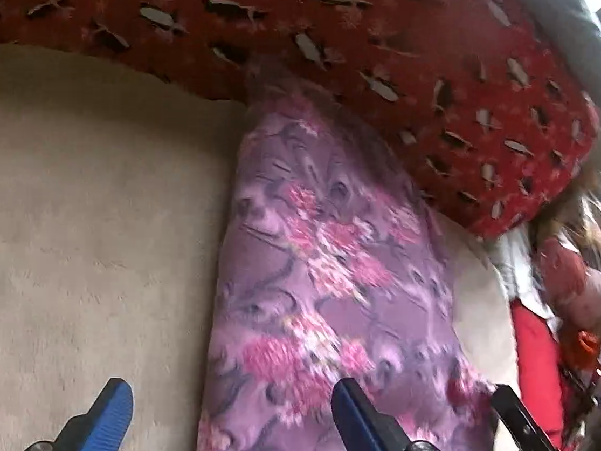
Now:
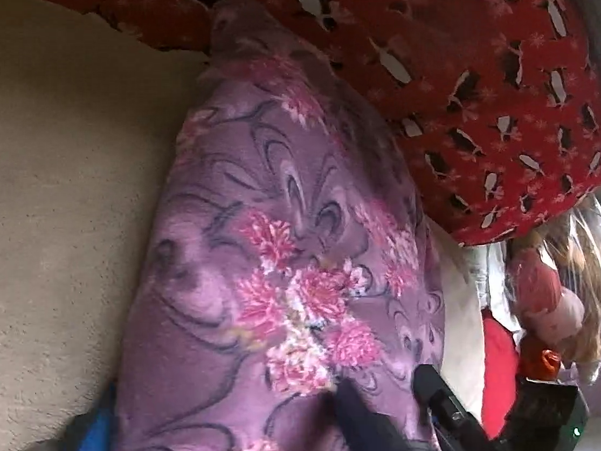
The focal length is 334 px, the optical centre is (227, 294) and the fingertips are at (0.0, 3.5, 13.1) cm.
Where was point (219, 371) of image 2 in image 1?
[282, 260]
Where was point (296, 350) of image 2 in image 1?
[327, 266]
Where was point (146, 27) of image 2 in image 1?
[193, 83]
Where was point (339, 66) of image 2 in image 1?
[341, 98]
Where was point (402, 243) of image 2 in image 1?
[403, 215]
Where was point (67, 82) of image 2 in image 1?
[154, 119]
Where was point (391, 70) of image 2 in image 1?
[381, 93]
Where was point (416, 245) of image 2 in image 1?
[416, 218]
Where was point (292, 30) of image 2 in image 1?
[301, 76]
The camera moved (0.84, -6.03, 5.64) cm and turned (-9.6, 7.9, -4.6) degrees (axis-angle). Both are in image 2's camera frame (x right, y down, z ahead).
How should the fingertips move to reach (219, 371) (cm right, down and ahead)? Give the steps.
Match in image 1: (282, 260)
Lens distortion: small
With the camera's turn undone = (282, 260) rotated by (9.6, -7.9, 4.6) degrees = (241, 206)
Parallax in y = 206 - 371 = -165 px
Pixels from centre = 206 - 294 = -88 px
Depth = (focal length × move down - pixels from centre × move ahead) / parallax = (334 × (-6.03) - (-88) × 5.64) / (-165) = (-2014.02 - (-496.32)) / (-165) = -1517.7 / (-165) = 9.2 cm
Right of the camera = (x - centre x) × depth / focal length = (219 - 227) × 9.2 / 334 = -0.2 cm
Down from the camera = (y - centre y) × depth / focal length = (371 - 294) × 9.2 / 334 = 2.1 cm
From the fingertips = (right, down, depth) - fingertips = (-0.2, 2.1, 9.2) - (0.0, 3.5, 13.1) = (-0.2, -1.4, -3.9) cm
Is that point where the fingertips would close? no
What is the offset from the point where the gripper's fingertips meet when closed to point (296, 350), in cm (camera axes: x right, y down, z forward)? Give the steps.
Match in image 1: (327, 266)
Lens distortion: small
With the camera's turn undone = (327, 266) rotated by (9.6, -7.9, 4.6) degrees = (285, 216)
Parallax in y = 216 - 350 = -134 px
Pixels from centre = 216 - 294 = -78 px
Depth = (focal length × move down - pixels from centre × move ahead) / parallax = (334 × (-6.03) - (-78) × 5.64) / (-134) = (-2014.02 - (-439.92)) / (-134) = -1574.1 / (-134) = 11.7 cm
Right of the camera = (x - centre x) × depth / focal length = (296 - 227) × 11.7 / 334 = 2.4 cm
Down from the camera = (y - centre y) × depth / focal length = (350 - 294) × 11.7 / 334 = 2.0 cm
From the fingertips = (right, down, depth) - fingertips = (2.4, 2.0, 11.7) - (0.0, 3.5, 13.1) = (2.4, -1.5, -1.4) cm
Is that point where the fingertips would close? maybe
